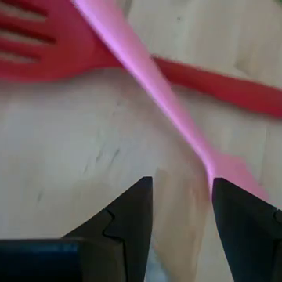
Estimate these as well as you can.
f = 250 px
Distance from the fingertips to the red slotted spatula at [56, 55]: 0.09 m.
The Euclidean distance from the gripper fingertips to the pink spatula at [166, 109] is 0.05 m.
